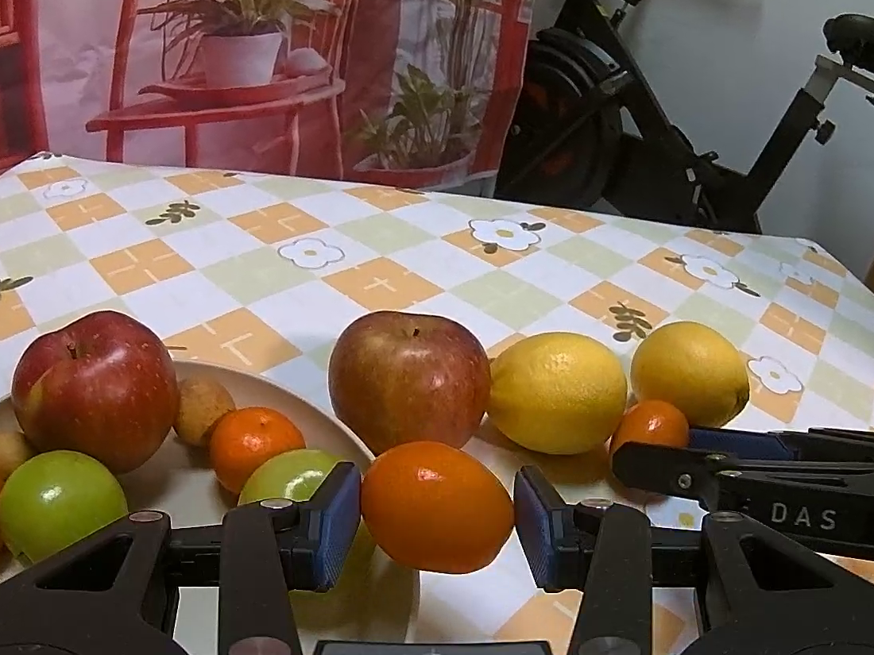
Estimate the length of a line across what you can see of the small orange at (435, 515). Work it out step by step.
True size ≈ 3.2 cm
Opposite edges: (424, 570), (449, 446)
Size in pixels = √((449 − 424)² + (570 − 446)²) = 126 px
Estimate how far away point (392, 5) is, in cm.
93.4
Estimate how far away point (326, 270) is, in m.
0.370
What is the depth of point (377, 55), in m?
0.975
